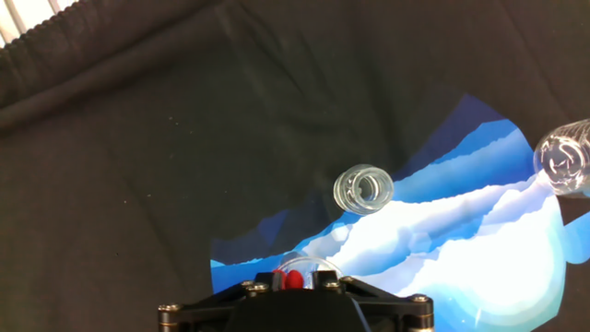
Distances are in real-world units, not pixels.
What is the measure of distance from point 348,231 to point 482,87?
8.18 inches

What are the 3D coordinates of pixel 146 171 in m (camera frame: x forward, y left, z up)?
(0.417, 0.152, 0.001)

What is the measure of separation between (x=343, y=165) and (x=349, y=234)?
7.1 cm

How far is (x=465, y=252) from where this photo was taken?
427 mm

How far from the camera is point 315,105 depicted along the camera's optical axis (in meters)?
0.43

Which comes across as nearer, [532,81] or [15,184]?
[15,184]

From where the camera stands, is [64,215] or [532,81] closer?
[64,215]

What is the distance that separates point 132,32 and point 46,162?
0.506 ft

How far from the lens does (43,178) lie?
1.346 feet

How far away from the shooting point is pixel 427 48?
17.35 inches

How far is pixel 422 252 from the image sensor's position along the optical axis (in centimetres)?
42.5

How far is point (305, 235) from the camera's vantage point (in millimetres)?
420

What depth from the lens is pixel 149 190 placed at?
41.6cm

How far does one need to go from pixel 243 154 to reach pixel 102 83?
15.6 centimetres

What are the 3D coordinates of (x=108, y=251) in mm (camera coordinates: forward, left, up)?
(409, 186, -78)

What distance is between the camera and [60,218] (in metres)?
0.41

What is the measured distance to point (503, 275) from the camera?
1.404 ft

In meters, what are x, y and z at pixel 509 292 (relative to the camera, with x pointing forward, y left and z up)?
(0.427, -0.215, -0.123)

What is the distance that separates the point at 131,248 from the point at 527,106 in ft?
1.42
